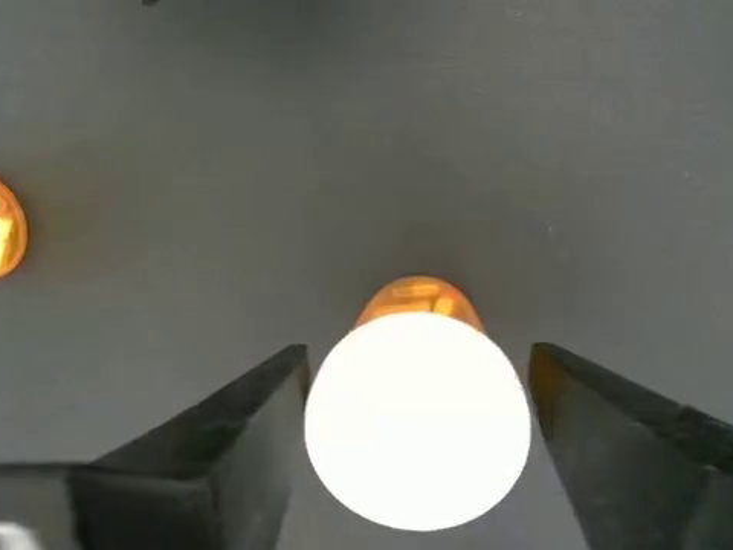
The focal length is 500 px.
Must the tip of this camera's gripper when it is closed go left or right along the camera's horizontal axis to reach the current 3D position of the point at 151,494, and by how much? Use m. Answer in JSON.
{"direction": "left", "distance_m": 0.031}

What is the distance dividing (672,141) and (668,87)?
0.051ft

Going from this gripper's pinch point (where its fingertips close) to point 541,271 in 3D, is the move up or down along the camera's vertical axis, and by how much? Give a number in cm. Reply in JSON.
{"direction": "up", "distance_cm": 2.0}

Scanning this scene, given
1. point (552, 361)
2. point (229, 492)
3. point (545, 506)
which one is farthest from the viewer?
point (545, 506)

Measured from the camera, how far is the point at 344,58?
0.503 ft

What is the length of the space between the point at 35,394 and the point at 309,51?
163 millimetres

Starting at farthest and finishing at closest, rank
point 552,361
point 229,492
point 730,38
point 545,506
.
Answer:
point 545,506, point 730,38, point 552,361, point 229,492

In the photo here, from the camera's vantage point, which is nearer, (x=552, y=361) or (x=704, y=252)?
(x=552, y=361)

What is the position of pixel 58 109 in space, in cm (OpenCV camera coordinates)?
(-10.4, -5.6, 16.6)

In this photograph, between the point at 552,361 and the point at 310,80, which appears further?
the point at 310,80

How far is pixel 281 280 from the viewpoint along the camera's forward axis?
0.555ft

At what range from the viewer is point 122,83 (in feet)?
0.532

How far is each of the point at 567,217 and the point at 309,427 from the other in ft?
0.349

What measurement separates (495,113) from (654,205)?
0.186 ft

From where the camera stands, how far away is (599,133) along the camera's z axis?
14.9cm

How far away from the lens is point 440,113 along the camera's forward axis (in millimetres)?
153

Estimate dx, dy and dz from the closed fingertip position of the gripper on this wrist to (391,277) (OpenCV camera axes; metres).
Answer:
(-0.003, -0.018, 0.056)

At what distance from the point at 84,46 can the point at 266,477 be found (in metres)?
0.156

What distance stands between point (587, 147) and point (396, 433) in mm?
109

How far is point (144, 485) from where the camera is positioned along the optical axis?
0.044 meters

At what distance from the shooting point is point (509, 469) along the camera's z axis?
0.093 metres

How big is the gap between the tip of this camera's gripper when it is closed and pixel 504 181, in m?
0.074

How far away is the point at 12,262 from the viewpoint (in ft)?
0.567

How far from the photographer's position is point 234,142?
0.162 meters

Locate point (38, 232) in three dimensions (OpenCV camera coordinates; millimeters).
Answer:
(-117, -15, 176)

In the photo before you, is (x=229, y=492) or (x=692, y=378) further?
(x=692, y=378)

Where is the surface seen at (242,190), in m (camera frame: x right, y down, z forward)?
(-0.041, -0.028, 0.165)
